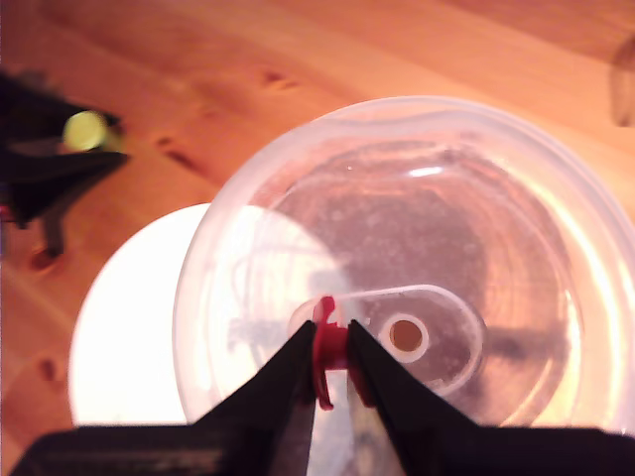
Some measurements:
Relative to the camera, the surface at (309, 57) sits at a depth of 33.0 cm.
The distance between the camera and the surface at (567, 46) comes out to 28.2 cm.
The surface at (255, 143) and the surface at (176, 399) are 18.3 cm apart.
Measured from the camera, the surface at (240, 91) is 33.9 cm away.
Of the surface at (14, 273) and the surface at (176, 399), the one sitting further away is the surface at (14, 273).
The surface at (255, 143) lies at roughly 32.7 cm from the camera.
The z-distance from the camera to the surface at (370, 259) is 21.8 cm.
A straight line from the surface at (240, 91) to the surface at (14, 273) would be 23.0 cm long.
